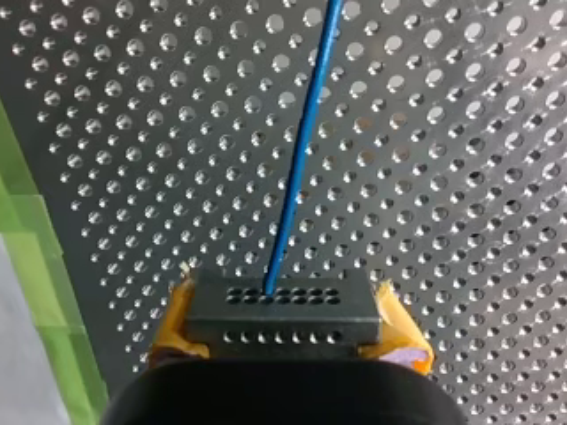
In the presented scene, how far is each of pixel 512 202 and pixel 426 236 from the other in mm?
53

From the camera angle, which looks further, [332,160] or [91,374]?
[91,374]

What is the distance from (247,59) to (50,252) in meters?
0.20

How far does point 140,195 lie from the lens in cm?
34.2

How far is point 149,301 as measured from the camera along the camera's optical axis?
1.247 feet

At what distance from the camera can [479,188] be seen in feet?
1.02

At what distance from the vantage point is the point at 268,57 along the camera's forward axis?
29.3 centimetres

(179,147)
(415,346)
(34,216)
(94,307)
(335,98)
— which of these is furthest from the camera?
(94,307)

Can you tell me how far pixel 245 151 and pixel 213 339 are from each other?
0.22 metres

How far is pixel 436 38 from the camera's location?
27.9cm

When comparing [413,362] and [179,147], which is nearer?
[413,362]

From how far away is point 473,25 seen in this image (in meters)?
0.27

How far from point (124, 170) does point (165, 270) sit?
74mm

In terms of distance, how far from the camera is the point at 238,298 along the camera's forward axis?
119 millimetres

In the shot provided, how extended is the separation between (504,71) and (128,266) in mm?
263

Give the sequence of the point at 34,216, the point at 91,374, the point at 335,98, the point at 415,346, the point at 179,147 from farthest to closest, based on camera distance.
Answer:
the point at 91,374, the point at 34,216, the point at 179,147, the point at 335,98, the point at 415,346

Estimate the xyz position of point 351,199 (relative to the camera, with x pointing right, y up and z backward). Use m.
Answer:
(0.041, 0.008, -0.324)

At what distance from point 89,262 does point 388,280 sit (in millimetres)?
206

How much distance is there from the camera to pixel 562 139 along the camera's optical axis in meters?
0.29

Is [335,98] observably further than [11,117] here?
No

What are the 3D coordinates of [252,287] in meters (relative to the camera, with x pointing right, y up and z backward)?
(-0.007, -0.017, -0.123)

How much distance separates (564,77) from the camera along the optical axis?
0.28 m

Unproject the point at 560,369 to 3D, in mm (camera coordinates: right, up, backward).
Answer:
(187, -106, -361)
